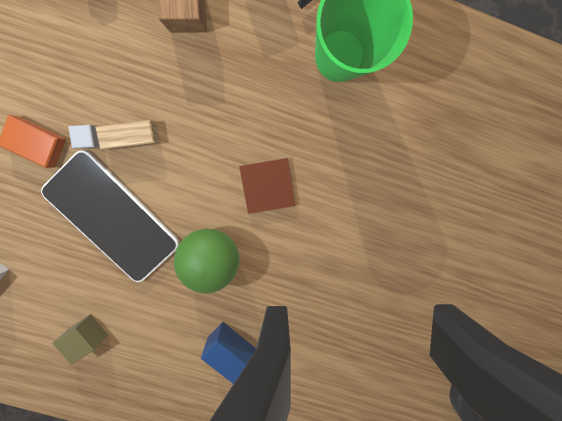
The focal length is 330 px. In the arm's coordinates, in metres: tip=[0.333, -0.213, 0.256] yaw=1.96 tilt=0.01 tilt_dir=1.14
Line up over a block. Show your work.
Block: pixel (226, 352)
Where the gripper would land: (296, 198)
Offset right in the image: about -0.077 m
Offset up in the image: about -0.160 m
Image right, in the arm's axes = (cos(yaw), sin(yaw)) = (cos(1.96), sin(1.96)) = (-0.379, 0.925)
Image up, in the arm's axes = (-sin(yaw), cos(yaw)) = (-0.925, -0.379)
Move = offset right * image right + offset up * image up = -0.077 * (-0.379, 0.925) + (-0.160) * (-0.925, -0.379) = (0.177, -0.011) m
New position = tip + move = (0.333, -0.213) + (0.177, -0.011) = (0.510, -0.224) m
Length of the move = sqrt(0.177^2 + (-0.011)^2) = 0.177 m
Lined up before the move (within 0.02 m)? 0.177 >= 0.02, so no
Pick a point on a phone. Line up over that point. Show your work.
Phone: pixel (110, 216)
Where the gripper would land: (296, 198)
Offset right in the image: about -0.202 m
Offset up in the image: about -0.016 m
Image right, in the arm's axes = (cos(yaw), sin(yaw)) = (cos(1.96), sin(1.96)) = (-0.379, 0.925)
Image up, in the arm's axes = (-sin(yaw), cos(yaw)) = (-0.925, -0.379)
Move = offset right * image right + offset up * image up = -0.202 * (-0.379, 0.925) + (-0.016) * (-0.925, -0.379) = (0.091, -0.181) m
New position = tip + move = (0.333, -0.213) + (0.091, -0.181) = (0.424, -0.394) m
Length of the move = sqrt(0.091^2 + (-0.181)^2) = 0.203 m
Lined up before the move (within 0.02 m)? 0.203 >= 0.02, so no
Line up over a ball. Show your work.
Ball: pixel (206, 260)
Where the gripper would land: (296, 198)
Offset right in the image: about -0.089 m
Offset up in the image: about -0.049 m
Image right, in the arm's axes = (cos(yaw), sin(yaw)) = (cos(1.96), sin(1.96)) = (-0.379, 0.925)
Image up, in the arm's axes = (-sin(yaw), cos(yaw)) = (-0.925, -0.379)
Move = offset right * image right + offset up * image up = -0.089 * (-0.379, 0.925) + (-0.049) * (-0.925, -0.379) = (0.079, -0.064) m
New position = tip + move = (0.333, -0.213) + (0.079, -0.064) = (0.412, -0.277) m
Length of the move = sqrt(0.079^2 + (-0.064)^2) = 0.102 m
Lined up before the move (within 0.02 m)? 0.102 >= 0.02, so no
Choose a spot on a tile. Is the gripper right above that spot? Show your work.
Tile: pixel (267, 185)
Where the gripper would land: (296, 198)
Offset right in the image: about -0.033 m
Offset up in the image: about 0.016 m
Image right, in the arm's axes = (cos(yaw), sin(yaw)) = (cos(1.96), sin(1.96)) = (-0.379, 0.925)
Image up, in the arm's axes = (-sin(yaw), cos(yaw)) = (-0.925, -0.379)
Move = offset right * image right + offset up * image up = -0.033 * (-0.379, 0.925) + 0.016 * (-0.925, -0.379) = (-0.002, -0.037) m
New position = tip + move = (0.333, -0.213) + (-0.002, -0.037) = (0.331, -0.250) m
Length of the move = sqrt((-0.002)^2 + (-0.037)^2) = 0.037 m
Lined up (within 0.02 m)? 0.037 >= 0.02, so no
